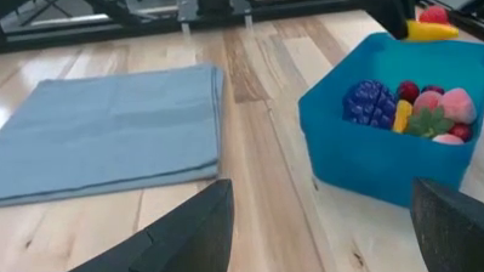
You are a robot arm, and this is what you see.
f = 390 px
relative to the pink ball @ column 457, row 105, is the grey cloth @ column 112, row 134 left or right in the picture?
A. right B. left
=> B.
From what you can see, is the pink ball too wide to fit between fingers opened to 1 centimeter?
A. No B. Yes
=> B.
